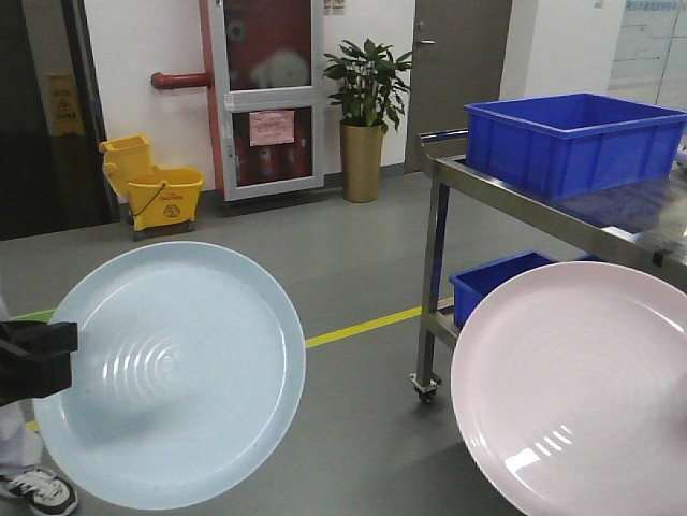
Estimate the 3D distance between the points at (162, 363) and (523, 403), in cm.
26.3
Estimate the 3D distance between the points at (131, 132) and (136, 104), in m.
0.172
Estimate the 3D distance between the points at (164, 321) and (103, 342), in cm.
4.5
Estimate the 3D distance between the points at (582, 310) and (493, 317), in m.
0.065
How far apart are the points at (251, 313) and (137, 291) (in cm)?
8.9
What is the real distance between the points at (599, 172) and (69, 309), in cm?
127.5
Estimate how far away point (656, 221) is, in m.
1.148
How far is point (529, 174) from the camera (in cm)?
131.3
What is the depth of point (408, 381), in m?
1.971
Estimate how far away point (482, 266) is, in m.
1.643
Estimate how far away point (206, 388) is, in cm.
38.5
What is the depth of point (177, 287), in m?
0.411
